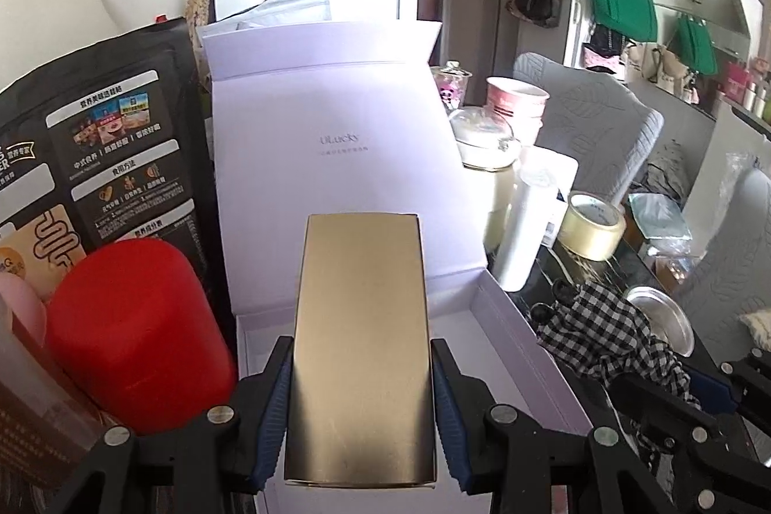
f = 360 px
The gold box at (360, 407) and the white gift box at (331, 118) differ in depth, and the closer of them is the gold box.
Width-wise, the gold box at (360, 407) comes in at 1.7in.
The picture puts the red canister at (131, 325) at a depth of 5.8in.
